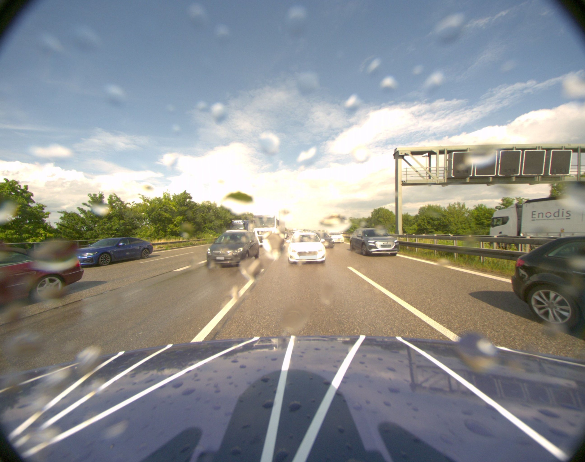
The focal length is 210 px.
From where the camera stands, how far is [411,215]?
64626 mm

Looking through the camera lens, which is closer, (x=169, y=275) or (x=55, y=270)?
(x=55, y=270)

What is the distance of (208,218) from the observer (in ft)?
154

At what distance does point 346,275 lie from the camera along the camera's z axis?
7.47 metres

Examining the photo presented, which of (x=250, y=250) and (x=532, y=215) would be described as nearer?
(x=250, y=250)

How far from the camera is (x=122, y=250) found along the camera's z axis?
38.6 feet

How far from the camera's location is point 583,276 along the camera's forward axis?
300cm

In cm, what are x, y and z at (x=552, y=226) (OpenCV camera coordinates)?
(1895, -50, 1503)

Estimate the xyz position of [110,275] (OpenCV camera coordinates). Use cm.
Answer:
(-770, 177, 861)

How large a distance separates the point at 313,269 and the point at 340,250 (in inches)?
329

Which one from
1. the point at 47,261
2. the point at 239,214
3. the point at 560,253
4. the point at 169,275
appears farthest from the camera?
the point at 239,214

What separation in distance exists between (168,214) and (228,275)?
27.1 metres

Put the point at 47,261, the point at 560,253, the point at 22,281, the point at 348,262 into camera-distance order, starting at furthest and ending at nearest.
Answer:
the point at 348,262 > the point at 47,261 > the point at 22,281 > the point at 560,253

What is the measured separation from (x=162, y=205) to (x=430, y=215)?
55445 mm

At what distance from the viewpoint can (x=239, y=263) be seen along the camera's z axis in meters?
8.94

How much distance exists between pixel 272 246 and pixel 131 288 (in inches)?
627

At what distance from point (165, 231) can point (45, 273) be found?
98.9 ft

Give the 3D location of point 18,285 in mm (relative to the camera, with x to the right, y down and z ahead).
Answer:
(-6041, 1136, 4514)

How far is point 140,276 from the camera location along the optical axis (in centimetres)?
832

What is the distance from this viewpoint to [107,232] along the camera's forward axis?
22707 mm

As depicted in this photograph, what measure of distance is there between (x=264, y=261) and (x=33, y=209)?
20.5m

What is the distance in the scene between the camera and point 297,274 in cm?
787

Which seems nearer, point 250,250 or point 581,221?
point 250,250
